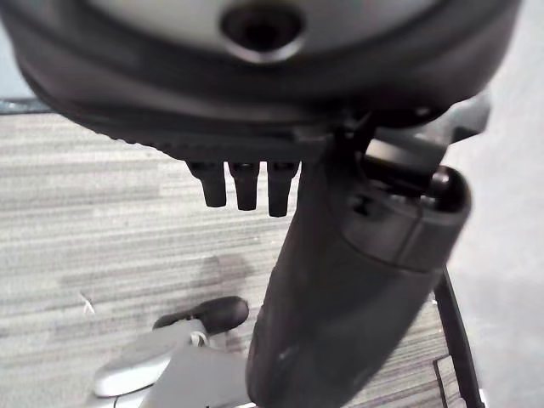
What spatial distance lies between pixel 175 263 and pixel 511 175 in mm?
718

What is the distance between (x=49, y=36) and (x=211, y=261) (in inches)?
23.23

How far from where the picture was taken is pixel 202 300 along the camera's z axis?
57.5 cm

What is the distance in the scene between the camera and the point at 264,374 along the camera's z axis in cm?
9.1

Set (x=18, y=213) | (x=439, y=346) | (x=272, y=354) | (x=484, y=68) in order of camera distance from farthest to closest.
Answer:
(x=439, y=346) → (x=18, y=213) → (x=272, y=354) → (x=484, y=68)

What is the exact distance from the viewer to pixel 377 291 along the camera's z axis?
0.063m

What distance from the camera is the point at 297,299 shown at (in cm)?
7.6

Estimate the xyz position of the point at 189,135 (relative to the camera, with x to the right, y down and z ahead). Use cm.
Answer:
(-2.0, -1.8, 6.0)

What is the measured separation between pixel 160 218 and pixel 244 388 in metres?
0.483

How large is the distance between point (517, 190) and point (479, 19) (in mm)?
627

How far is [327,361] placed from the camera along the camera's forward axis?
0.252 ft

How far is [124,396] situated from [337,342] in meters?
0.275

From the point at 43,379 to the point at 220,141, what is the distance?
689 millimetres

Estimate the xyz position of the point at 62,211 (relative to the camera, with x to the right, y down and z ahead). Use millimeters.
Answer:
(-475, -4, 577)

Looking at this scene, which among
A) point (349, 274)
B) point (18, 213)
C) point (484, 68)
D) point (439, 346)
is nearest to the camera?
point (484, 68)

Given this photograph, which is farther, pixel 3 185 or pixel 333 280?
pixel 3 185

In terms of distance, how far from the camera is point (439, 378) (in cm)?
62.3

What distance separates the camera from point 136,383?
0.250m

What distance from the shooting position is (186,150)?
76 mm

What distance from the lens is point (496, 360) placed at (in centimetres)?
56.3

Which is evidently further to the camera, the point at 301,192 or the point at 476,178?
the point at 476,178

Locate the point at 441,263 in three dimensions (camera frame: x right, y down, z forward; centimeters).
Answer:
(3.7, 1.1, 5.5)
